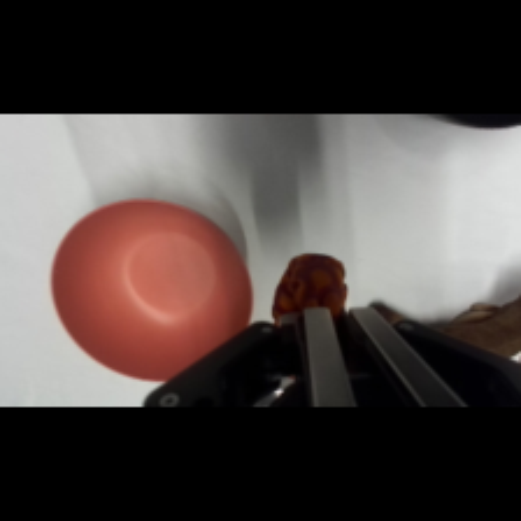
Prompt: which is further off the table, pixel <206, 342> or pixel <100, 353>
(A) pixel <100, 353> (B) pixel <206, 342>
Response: A

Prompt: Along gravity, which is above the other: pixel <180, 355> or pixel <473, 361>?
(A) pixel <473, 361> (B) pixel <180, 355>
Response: A

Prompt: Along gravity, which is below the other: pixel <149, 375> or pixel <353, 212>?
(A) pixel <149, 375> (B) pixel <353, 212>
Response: B

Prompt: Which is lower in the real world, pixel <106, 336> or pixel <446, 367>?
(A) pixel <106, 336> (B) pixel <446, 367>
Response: A

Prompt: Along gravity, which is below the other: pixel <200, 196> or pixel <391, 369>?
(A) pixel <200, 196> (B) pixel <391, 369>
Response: A

